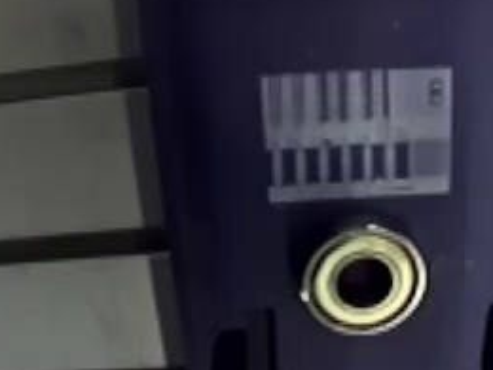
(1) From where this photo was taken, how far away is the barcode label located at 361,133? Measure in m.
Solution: It's about 0.189 m away.
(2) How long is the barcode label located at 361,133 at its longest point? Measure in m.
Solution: Best guess, 0.050 m.
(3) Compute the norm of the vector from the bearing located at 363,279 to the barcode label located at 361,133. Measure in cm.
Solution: Estimated: 4.2 cm.
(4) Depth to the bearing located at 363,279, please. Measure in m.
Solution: I'd say 0.203 m.
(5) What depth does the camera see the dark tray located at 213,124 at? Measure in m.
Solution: Approximately 0.187 m.
